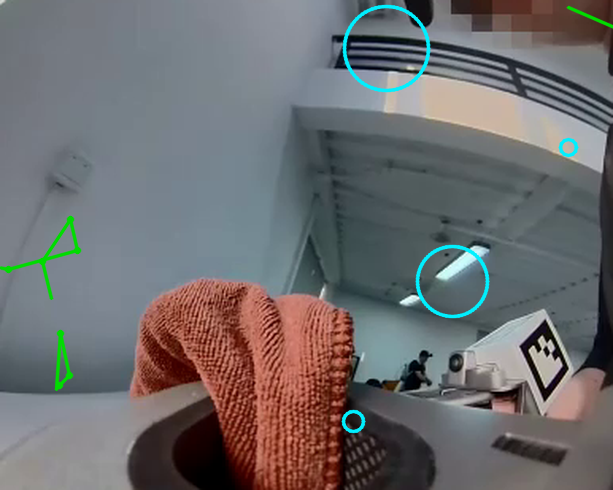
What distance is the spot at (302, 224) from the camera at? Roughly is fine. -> about 7 ft
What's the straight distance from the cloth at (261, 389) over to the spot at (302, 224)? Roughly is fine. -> about 7 ft
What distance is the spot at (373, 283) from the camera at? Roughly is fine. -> about 16 ft
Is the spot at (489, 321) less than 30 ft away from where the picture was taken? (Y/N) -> Y
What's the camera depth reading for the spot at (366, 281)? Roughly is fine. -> about 17 ft
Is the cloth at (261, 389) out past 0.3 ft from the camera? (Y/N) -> N
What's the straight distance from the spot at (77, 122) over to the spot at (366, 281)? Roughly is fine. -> about 17 ft
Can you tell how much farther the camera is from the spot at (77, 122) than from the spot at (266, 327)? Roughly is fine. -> about 1 ft
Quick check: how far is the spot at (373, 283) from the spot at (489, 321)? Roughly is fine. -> about 9 ft
